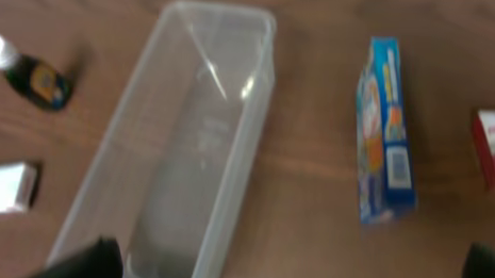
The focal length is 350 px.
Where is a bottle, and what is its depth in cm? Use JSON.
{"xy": [35, 80], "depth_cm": 41.2}
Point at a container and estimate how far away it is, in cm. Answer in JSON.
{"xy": [159, 199], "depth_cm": 40.4}
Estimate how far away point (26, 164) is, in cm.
40.8
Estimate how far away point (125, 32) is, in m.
0.509
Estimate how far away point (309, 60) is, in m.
0.469
